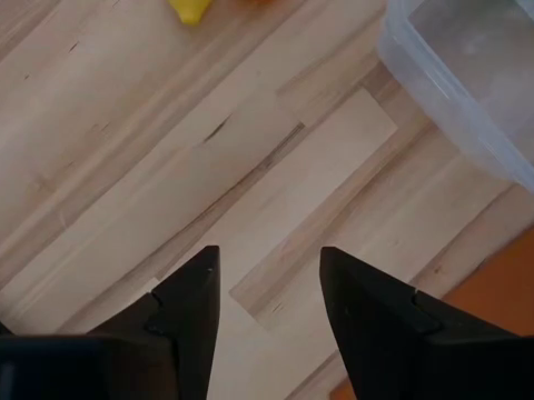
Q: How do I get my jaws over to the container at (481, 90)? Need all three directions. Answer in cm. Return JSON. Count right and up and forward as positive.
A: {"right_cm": 17.1, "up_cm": 4.4, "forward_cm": 18.5}
